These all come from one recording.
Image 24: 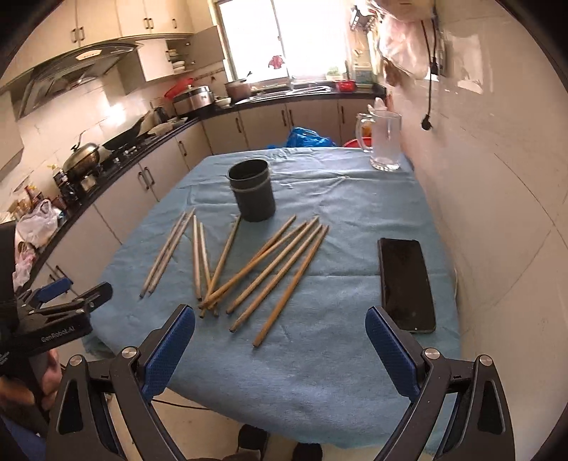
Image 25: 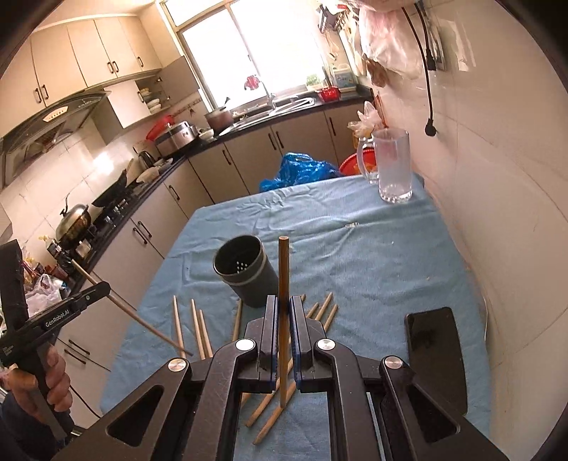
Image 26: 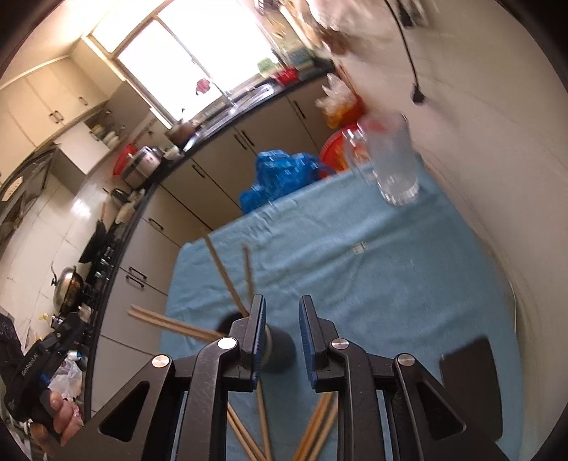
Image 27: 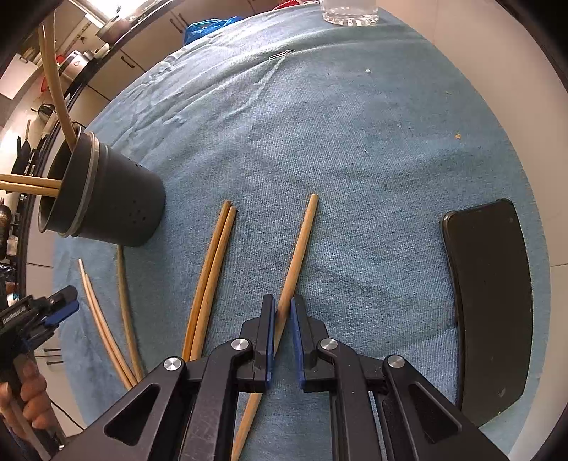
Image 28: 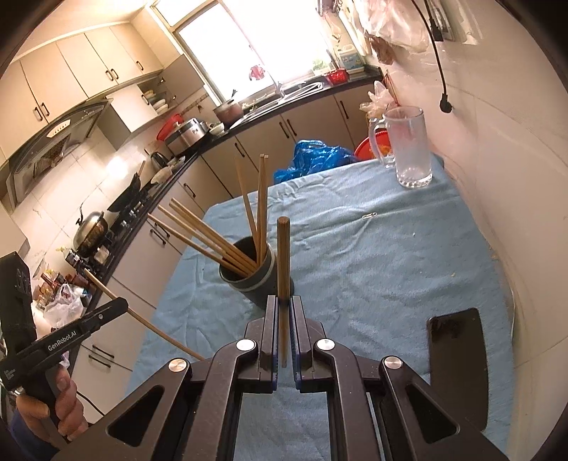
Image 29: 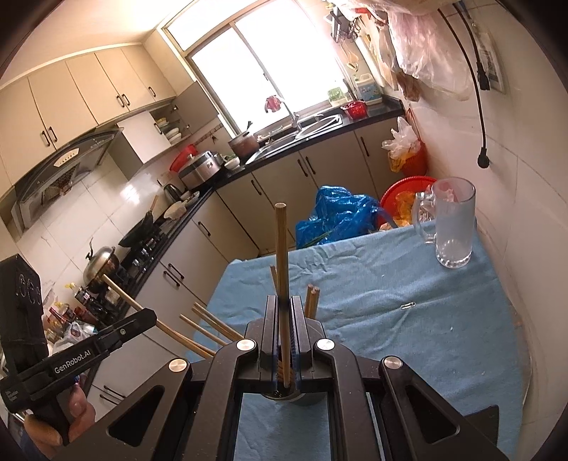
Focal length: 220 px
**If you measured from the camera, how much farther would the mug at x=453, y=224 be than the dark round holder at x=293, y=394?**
About 4.7cm

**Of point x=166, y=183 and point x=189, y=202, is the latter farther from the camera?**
No

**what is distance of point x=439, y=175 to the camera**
About 78.7cm

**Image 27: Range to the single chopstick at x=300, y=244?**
About 13.1cm

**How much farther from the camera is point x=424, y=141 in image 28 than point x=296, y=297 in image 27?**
18.0cm

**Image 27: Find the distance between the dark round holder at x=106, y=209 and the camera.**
About 11.7cm

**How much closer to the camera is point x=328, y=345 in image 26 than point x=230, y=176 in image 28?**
162.1cm

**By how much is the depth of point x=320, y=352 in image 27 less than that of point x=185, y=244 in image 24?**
34.6cm

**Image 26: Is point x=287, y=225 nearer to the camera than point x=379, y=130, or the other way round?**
Point x=379, y=130

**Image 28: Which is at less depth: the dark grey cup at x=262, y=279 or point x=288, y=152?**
The dark grey cup at x=262, y=279

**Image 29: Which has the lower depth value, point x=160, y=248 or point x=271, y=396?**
Point x=271, y=396

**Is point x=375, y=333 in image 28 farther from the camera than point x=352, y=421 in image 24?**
Yes

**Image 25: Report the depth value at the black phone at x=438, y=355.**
About 19.7cm

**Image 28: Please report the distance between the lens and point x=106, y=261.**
About 89.0cm

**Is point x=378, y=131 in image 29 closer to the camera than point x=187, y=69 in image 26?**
Yes

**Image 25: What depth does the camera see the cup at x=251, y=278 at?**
About 31.1cm

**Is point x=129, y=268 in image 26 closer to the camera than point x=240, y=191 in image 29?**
Yes

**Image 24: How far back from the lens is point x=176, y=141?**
About 131.8cm

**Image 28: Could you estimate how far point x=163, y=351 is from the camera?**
About 38.5cm

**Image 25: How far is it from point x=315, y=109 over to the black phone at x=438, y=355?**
About 141.3cm

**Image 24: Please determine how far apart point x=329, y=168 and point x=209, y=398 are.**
About 56.2cm

